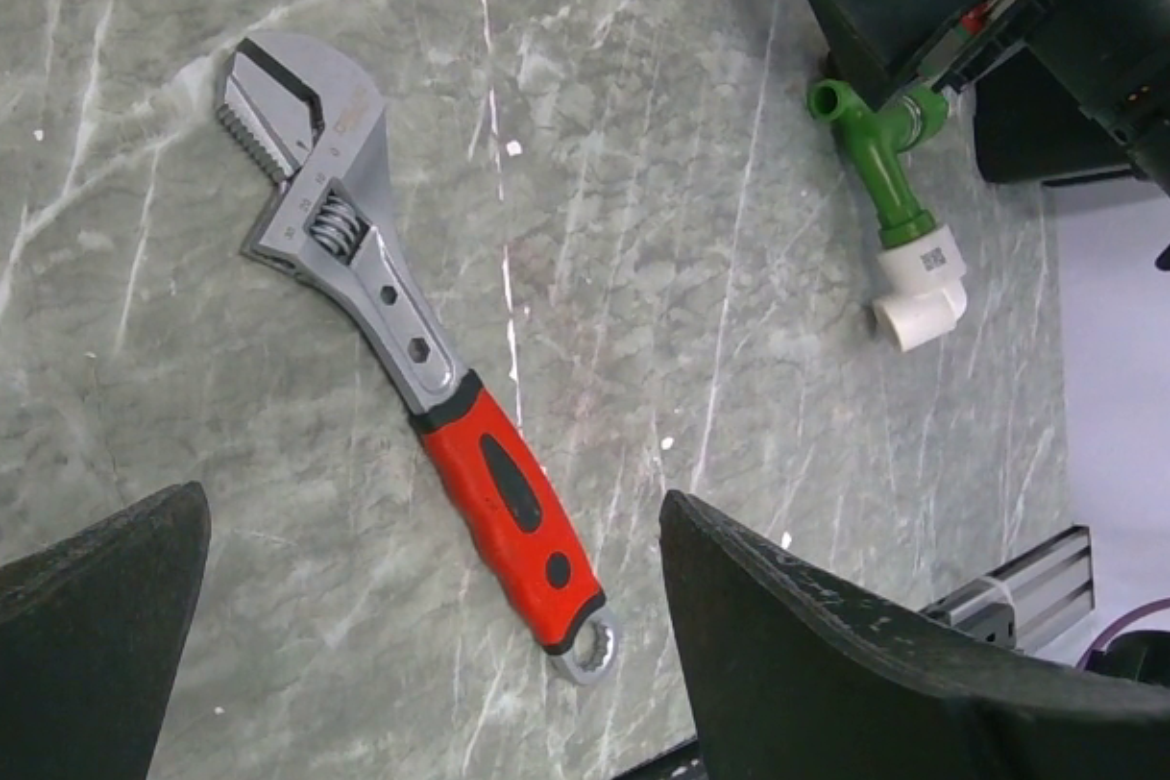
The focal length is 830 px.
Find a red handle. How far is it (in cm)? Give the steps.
Location: (498, 485)
Endpoints: (472, 535), (554, 492)
Size in the image = √((554 - 472)² + (535 - 492)²) = 93 px
Physical size ≈ 3.4 cm
Depth = focal length · physical size / size in the image = 830 · 3.4 / 93 = 30.3 cm
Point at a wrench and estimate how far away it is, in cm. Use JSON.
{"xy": [300, 104], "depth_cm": 24.3}
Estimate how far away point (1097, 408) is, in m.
0.683
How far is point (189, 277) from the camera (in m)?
0.237
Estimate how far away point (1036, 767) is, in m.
0.052
